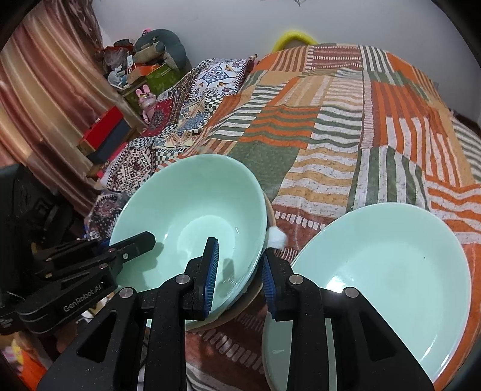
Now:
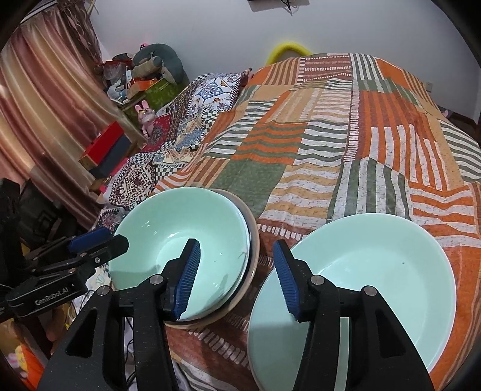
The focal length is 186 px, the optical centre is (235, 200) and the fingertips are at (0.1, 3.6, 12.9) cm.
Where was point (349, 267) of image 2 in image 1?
[369, 261]
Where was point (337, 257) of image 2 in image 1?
[358, 250]
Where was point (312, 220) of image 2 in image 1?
[331, 207]
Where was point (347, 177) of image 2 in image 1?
[366, 164]
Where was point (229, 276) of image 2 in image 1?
[242, 270]
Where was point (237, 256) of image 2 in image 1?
[252, 247]
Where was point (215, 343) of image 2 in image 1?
[223, 344]
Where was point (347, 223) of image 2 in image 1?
[371, 212]
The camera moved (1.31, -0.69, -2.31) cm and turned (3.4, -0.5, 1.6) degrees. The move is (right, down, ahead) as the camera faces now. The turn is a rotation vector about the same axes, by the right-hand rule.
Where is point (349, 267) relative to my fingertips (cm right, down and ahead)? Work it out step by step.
In image 1: (369, 261)
Lens distortion: too large to triangulate
Depth ≈ 13.3 cm
Right of the camera ≈ 10.0 cm
Down from the camera ≈ 5.9 cm
Offset = (right, down, depth) - fingertips = (10.0, 5.9, 13.3) - (0.1, 3.6, 12.9) = (9.9, 2.3, 0.4) cm
Between the fingers? no
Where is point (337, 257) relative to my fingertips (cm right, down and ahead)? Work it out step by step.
In image 1: (358, 250)
Lens distortion: too large to triangulate
Depth ≈ 14.1 cm
Right of the camera ≈ 9.0 cm
Down from the camera ≈ 5.0 cm
Offset = (right, down, depth) - fingertips = (9.0, 5.0, 14.1) - (0.1, 3.6, 12.9) = (8.9, 1.4, 1.2) cm
Between the fingers? no
